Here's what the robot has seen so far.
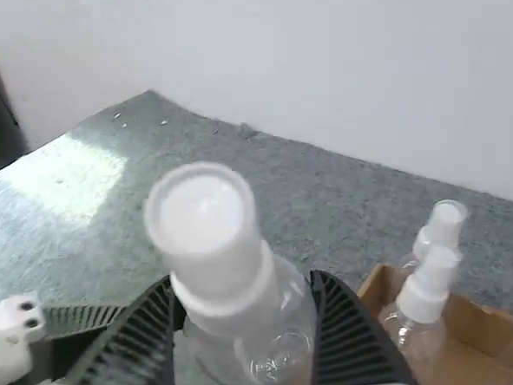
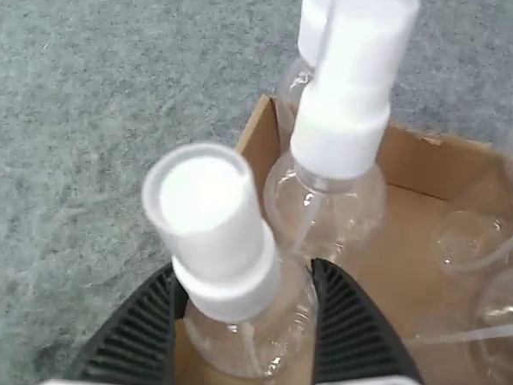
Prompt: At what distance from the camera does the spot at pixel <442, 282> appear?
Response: 22.6 centimeters

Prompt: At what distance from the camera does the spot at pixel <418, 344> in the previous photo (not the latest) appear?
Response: 25.8 centimeters

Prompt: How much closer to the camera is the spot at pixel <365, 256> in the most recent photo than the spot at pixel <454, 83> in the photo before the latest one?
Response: 23.1 centimeters

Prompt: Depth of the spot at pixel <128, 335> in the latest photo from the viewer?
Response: 9.4 centimeters

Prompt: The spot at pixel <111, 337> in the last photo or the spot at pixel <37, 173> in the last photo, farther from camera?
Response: the spot at pixel <37, 173> in the last photo

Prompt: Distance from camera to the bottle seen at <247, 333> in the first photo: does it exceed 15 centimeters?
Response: no

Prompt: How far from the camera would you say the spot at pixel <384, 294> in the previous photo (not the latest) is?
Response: 35.2 centimeters

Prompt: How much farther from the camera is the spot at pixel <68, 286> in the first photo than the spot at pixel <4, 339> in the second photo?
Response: 19.8 centimeters

